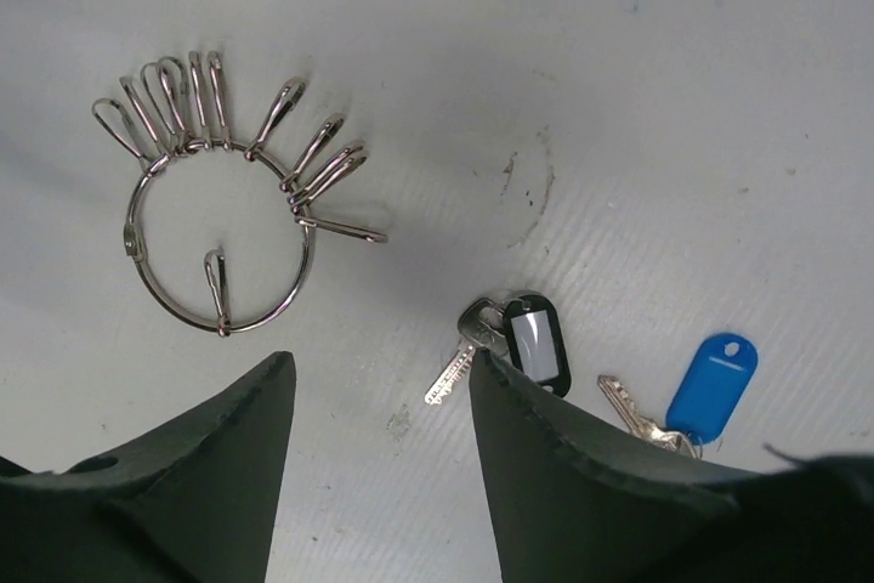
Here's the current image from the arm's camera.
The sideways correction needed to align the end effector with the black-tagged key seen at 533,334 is 6 cm to the right.
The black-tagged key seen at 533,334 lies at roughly 21 cm from the camera.
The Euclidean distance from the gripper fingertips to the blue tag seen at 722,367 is 14 cm.
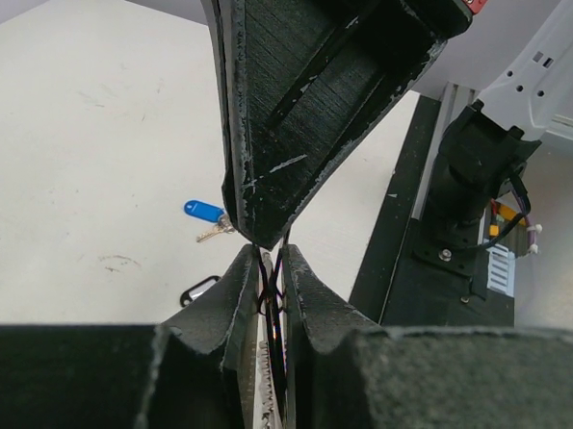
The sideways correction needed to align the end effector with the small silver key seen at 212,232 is 7 cm to the left.
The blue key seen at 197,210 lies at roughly 48 cm from the camera.
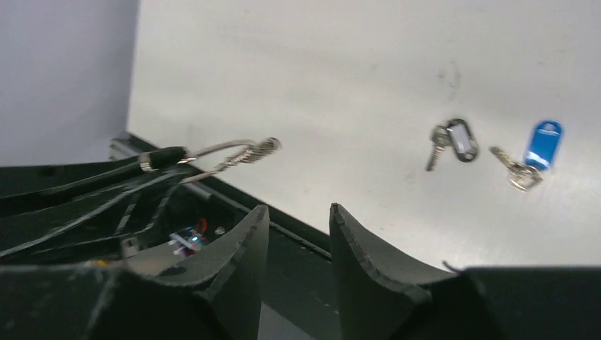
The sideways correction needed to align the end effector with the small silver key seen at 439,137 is 15 cm to the right.
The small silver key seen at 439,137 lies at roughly 34 cm from the camera.
